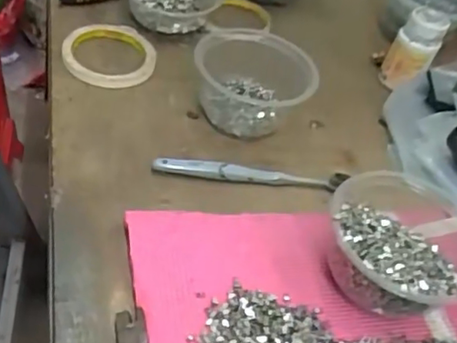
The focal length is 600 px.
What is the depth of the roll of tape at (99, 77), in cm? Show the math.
Opposite edges: (62, 56), (156, 56)
Real size ≈ 10.1 cm
Size in the image = 156 − 62 = 94 px
Depth = focal length × real size ÷ size in the image = 600 × 10.1 ÷ 94 = 64.5 cm
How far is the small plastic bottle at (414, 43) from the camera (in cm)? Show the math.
Opposite edges: (434, 9), (391, 90)
Real size ≈ 9.9 cm
Size in the image = √((434 − 391)² + (90 − 9)²) = 92 px
Depth = focal length × real size ÷ size in the image = 600 × 9.9 ÷ 92 = 64.6 cm
